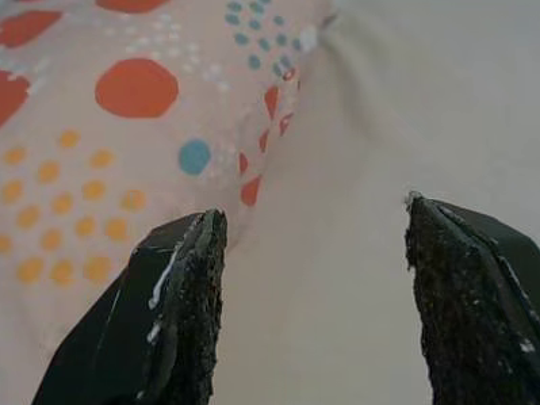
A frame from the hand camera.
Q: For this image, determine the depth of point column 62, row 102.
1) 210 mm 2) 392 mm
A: 2
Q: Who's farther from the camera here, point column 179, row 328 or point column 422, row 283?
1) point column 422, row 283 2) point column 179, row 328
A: 1
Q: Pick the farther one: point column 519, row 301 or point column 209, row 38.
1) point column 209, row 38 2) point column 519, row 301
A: 1
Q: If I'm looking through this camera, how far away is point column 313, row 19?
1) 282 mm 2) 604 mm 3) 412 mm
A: 2
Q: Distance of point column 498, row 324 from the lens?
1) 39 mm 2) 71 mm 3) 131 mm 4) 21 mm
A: 2
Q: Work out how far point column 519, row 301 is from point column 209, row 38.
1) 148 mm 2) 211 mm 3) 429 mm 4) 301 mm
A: 3
